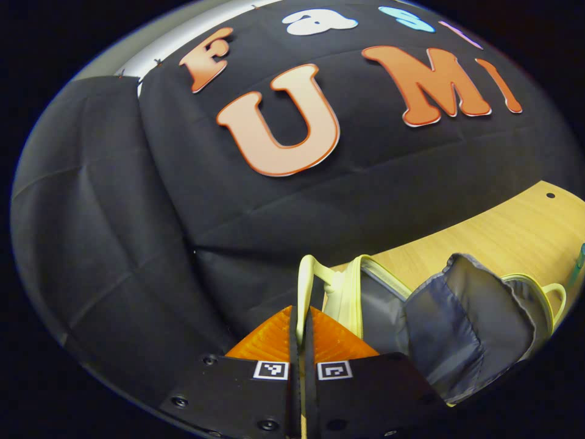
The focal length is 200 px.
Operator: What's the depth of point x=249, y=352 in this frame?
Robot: 74 mm
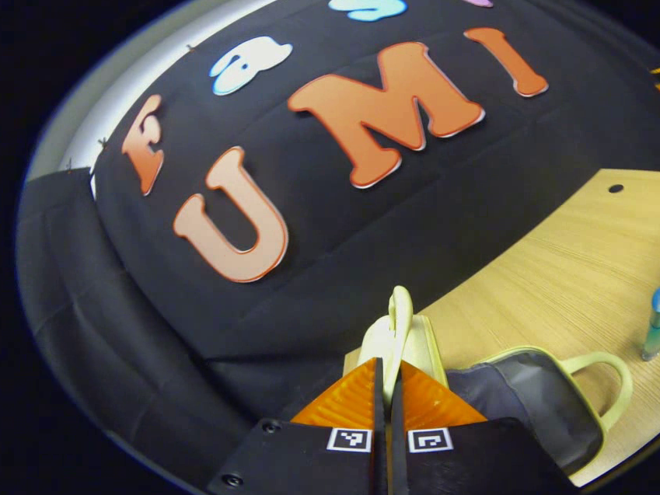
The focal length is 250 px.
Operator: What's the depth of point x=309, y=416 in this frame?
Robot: 77 mm
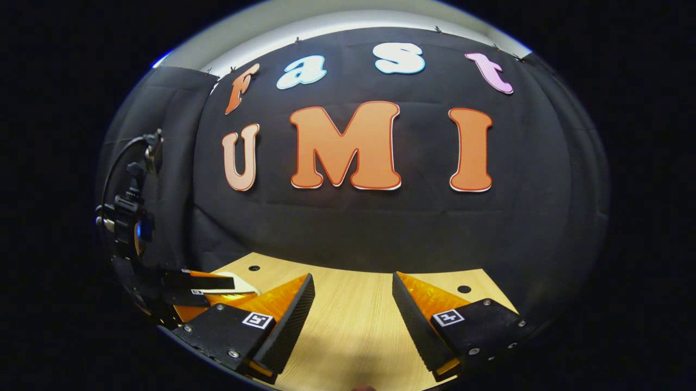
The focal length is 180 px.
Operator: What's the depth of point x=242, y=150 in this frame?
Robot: 594 mm
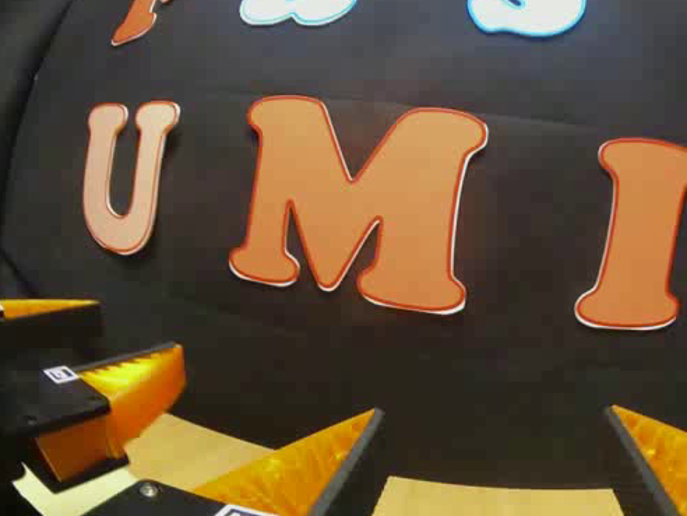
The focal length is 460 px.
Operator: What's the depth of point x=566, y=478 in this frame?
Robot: 584 mm
